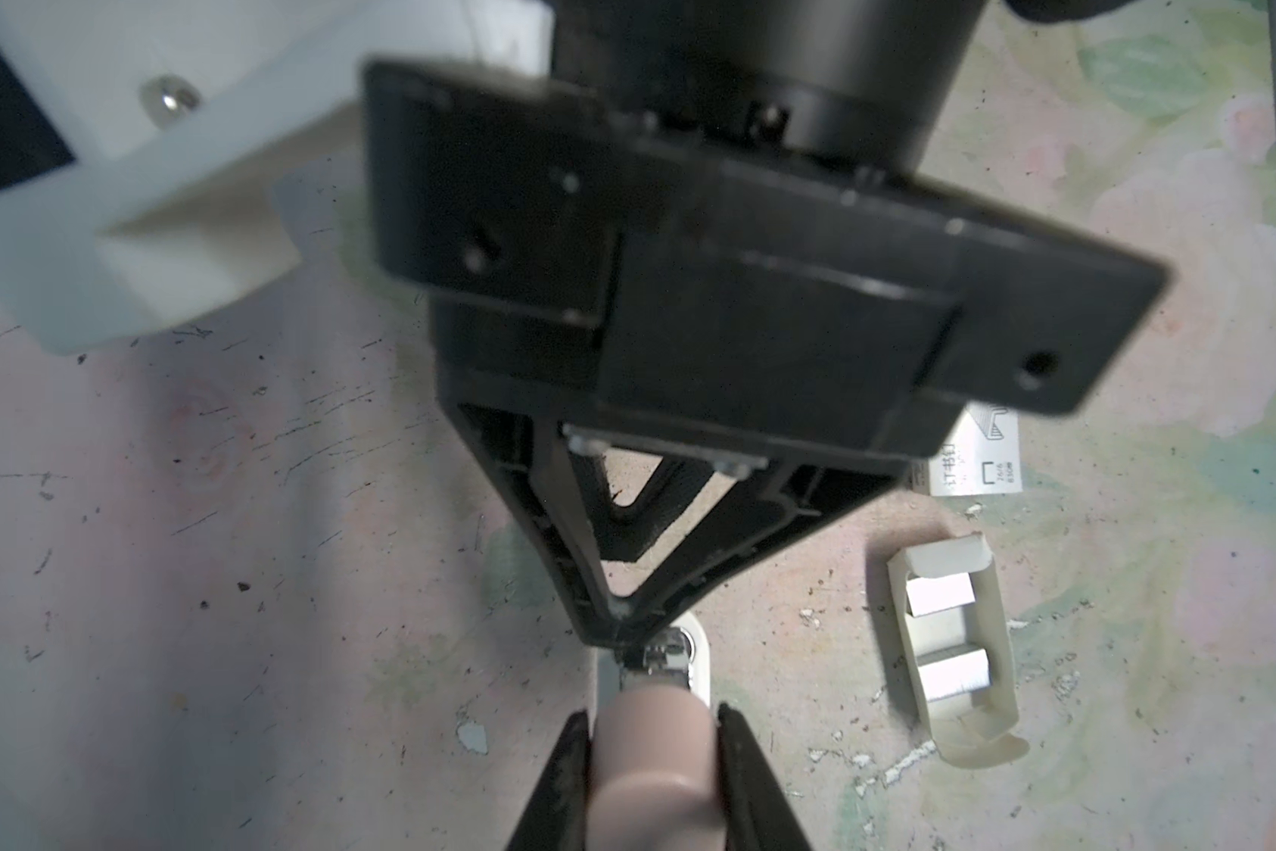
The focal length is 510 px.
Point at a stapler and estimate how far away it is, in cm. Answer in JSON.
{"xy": [652, 753], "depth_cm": 7.4}
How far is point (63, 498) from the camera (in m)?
0.181
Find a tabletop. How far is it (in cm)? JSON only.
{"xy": [259, 572], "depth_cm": 18.1}
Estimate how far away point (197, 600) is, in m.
0.180
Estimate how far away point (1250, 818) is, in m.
0.183
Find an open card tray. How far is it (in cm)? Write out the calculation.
Position in the image: (994, 651)
Opposite edges: (937, 540), (976, 768)
Apparent size = √((976 − 937)² + (768 − 540)²) = 231 px
Physical size ≈ 7.5 cm
Distance = focal length × physical size / apparent size = 510 × 7.5 / 231 = 16.6 cm
